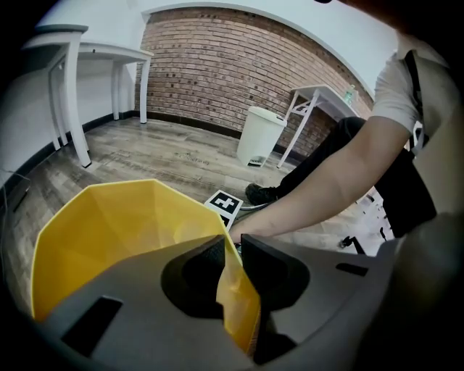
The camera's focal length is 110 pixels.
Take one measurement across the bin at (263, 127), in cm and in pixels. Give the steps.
Physical size ≈ 24.7 cm
Edges: (242, 130), (273, 146)
Size in the image = √((273 - 242)² + (146 - 130)²) = 35 px
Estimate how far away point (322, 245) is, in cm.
44.7
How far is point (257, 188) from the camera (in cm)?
56.1
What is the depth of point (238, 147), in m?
0.883
